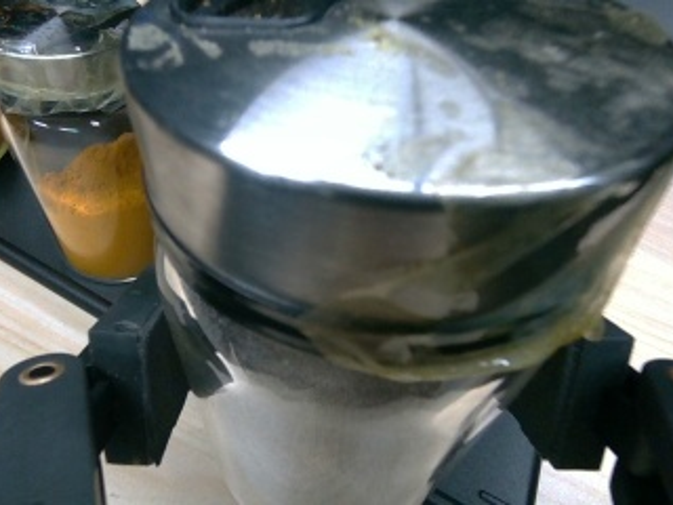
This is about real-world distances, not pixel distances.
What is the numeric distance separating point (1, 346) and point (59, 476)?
171 mm

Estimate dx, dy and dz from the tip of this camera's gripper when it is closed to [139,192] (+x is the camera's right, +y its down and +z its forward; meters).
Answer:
(-0.073, -0.029, 0.054)

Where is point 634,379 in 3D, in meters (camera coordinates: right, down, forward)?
(0.045, 0.019, 0.073)

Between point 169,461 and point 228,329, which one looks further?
point 169,461

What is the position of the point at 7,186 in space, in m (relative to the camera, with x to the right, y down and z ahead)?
(-0.165, -0.033, 0.214)

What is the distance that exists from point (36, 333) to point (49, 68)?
0.380 ft

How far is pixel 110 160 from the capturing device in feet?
0.489

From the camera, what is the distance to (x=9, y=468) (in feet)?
0.150

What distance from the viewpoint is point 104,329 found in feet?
0.217

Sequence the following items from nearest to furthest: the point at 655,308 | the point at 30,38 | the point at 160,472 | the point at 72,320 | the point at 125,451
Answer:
the point at 125,451 → the point at 30,38 → the point at 160,472 → the point at 72,320 → the point at 655,308

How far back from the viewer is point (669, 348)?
0.237 metres

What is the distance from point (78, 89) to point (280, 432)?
115 millimetres

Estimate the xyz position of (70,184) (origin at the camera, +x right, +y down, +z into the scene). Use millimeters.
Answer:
(-94, -24, 153)

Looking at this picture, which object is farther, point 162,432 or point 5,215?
point 5,215

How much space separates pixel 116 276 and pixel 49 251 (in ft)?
0.122

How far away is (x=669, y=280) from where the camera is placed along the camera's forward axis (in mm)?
269

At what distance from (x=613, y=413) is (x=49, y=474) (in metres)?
0.077

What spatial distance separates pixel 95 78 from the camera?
12.6cm

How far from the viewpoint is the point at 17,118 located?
0.132m

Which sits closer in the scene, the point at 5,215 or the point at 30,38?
the point at 30,38

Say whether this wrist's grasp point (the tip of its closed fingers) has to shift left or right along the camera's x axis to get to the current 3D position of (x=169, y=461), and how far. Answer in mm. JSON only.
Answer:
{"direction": "left", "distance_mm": 60}

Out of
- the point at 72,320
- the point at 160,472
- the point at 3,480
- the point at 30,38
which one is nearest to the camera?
the point at 3,480

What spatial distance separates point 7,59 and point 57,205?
0.192ft

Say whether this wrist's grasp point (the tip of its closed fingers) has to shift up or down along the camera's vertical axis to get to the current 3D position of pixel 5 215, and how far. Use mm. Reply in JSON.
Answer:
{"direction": "up", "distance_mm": 24}

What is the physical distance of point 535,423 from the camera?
0.082m

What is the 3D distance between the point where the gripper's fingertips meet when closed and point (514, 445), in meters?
0.110

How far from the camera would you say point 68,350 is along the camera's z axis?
18.0 cm
